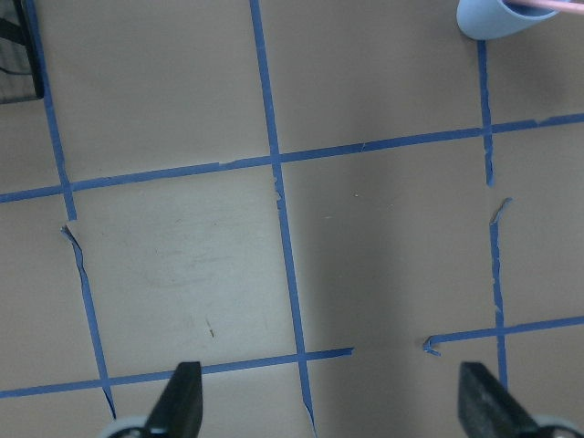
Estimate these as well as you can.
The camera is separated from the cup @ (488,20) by 39.5 centimeters.
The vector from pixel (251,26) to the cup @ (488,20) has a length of 23.8 centimeters.
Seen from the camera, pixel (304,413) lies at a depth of 51.8 centimeters.
